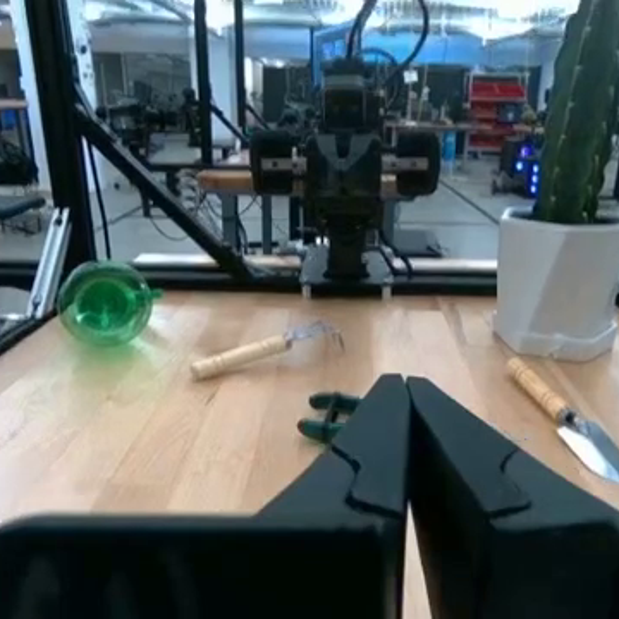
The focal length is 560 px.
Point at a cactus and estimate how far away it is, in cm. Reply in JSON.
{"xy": [590, 66], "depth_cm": 51.6}
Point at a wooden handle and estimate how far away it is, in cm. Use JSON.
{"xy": [269, 346], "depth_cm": 55.0}
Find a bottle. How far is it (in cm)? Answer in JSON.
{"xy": [105, 294], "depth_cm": 57.0}
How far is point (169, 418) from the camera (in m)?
0.453
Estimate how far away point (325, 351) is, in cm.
58.8
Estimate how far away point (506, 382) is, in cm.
53.0
